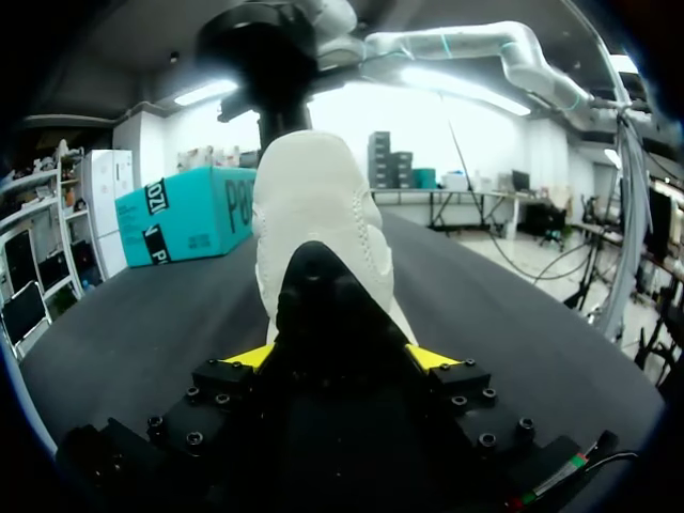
What distance separates the point at (155, 217) from the camera?
Close to 30.9 centimeters.
How far from the camera would you say the point at (375, 100) is?
Somewhere near 257.9 centimeters.
What's the camera depth reading for the point at (322, 79)?
The camera is 13.3 centimeters from the point at (322, 79).
Find the distance between the point at (521, 251) and the camera.
Looks like 241.7 centimeters.
I'd like the distance from the camera to the point at (381, 421).
The point at (381, 421) sits about 7.1 centimeters away.
Measure the straight-line distance from the point at (381, 421) to the point at (375, 100).
Roughly 345.9 centimeters.
What is the depth value of the point at (289, 315)?
8.0 centimeters, roughly.
distance the point at (155, 217) and the point at (289, 315)
Somewhere around 41.5 centimeters.
